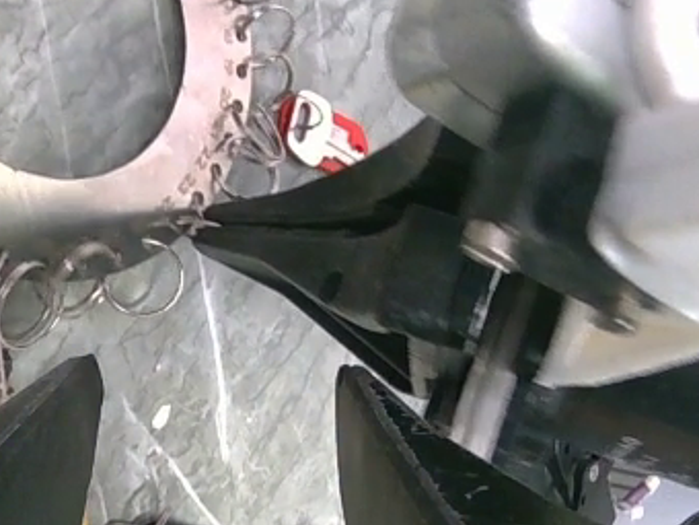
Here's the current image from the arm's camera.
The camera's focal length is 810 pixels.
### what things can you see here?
a metal ring plate, wire rings, a key, a red tag, black gripper fingers, a grey marbled surface

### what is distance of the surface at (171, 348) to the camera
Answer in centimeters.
24.3

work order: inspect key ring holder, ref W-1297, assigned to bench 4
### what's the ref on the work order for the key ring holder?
W-1297

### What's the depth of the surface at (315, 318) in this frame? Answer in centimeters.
22.8

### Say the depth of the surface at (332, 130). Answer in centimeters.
29.6

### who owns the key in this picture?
can't tell who owns it just from the photo.

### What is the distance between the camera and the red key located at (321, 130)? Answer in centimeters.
29.2

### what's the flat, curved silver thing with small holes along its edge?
a metal ring plate

